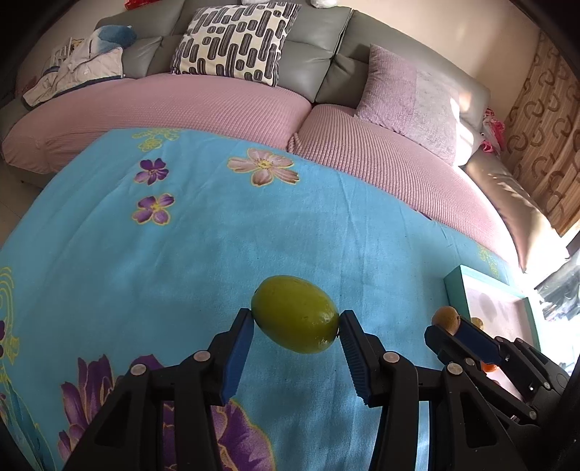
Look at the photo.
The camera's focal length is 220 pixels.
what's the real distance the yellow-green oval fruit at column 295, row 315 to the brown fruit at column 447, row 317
around 11.7 cm
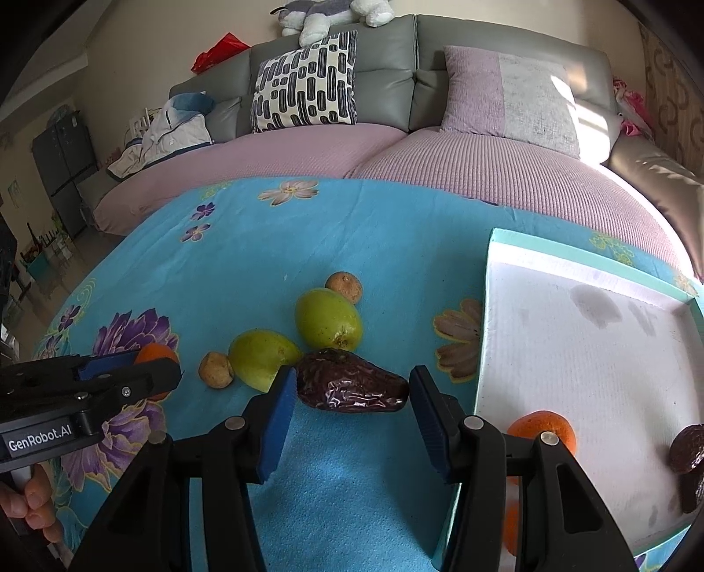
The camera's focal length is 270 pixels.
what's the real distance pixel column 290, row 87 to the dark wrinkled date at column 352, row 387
around 91.5 cm
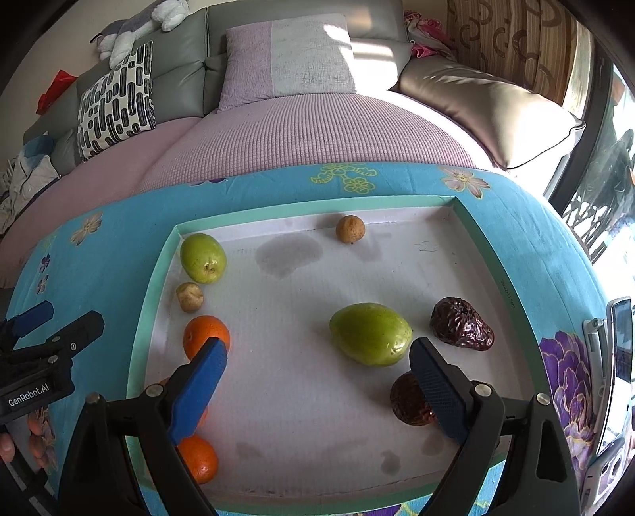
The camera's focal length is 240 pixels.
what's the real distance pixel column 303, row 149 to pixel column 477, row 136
around 37.9 cm
